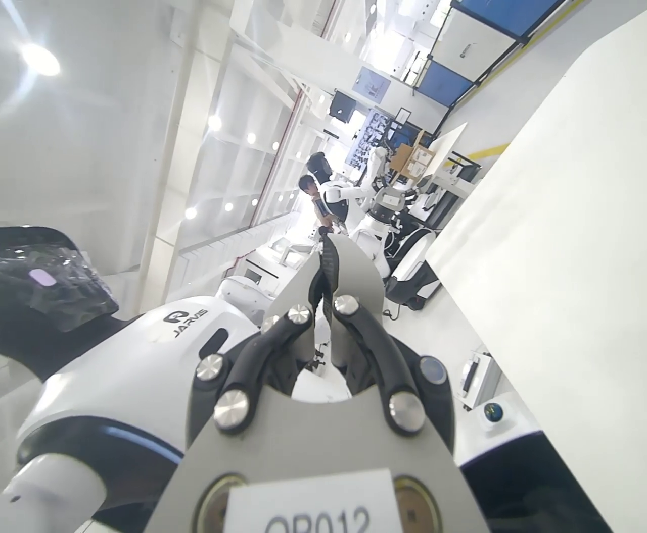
Query: distance from the spot at x=144, y=290 to the spot at x=146, y=276?
A: 26 centimetres
B: 7 centimetres
C: 17 centimetres
D: 11 centimetres
Result: A
Query: Report the depth value at the spot at x=570, y=206.
A: 5 centimetres
B: 33 centimetres
C: 9 centimetres
D: 17 centimetres
Result: B
Query: From the camera, how far is the spot at x=146, y=276?
A: 552 centimetres
B: 895 centimetres
C: 1450 centimetres
D: 341 centimetres
Result: D
Query: What depth does the camera see the spot at x=521, y=138 at?
A: 54 centimetres
B: 93 centimetres
Result: A
Query: what depth is the spot at x=335, y=242 at
A: 17 centimetres
B: 8 centimetres
C: 11 centimetres
Result: C
Query: Work out how far the spot at x=335, y=242 is from the spot at x=570, y=206.
A: 40 centimetres
B: 26 centimetres
Result: A
Query: What depth does the camera see the spot at x=144, y=290 at?
A: 153 centimetres
B: 348 centimetres
C: 101 centimetres
D: 230 centimetres
Result: B
Query: Calculate the distance from the spot at x=366, y=232 to the spot at x=521, y=138.
A: 14 centimetres
B: 75 centimetres
C: 43 centimetres
D: 25 centimetres
Result: C
